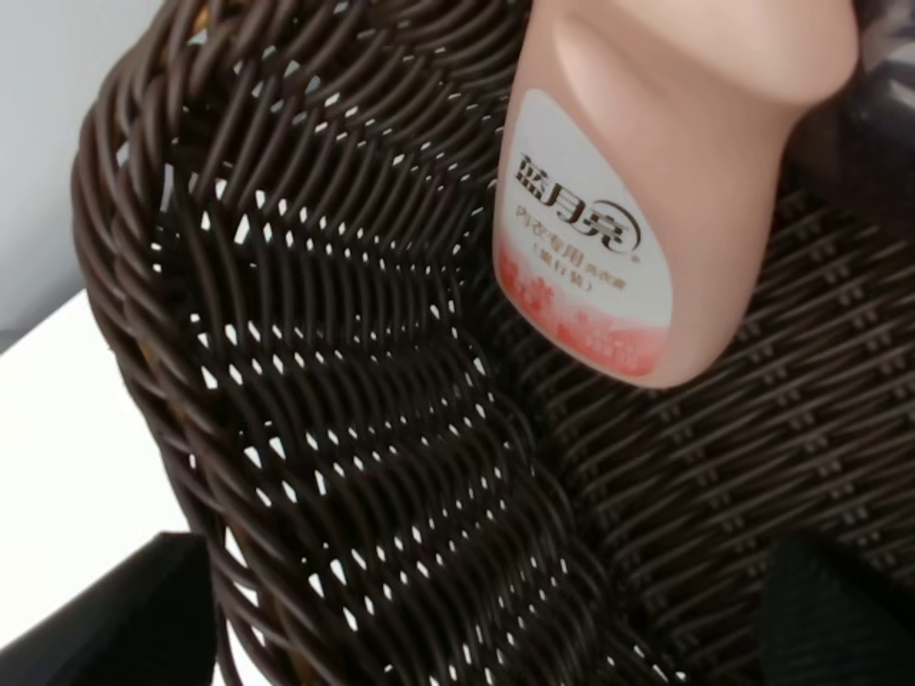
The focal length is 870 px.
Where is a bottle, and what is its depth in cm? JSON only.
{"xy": [655, 110], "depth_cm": 13.3}
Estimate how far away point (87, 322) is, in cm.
28.0
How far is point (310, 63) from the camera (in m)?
0.153
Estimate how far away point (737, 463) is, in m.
0.202
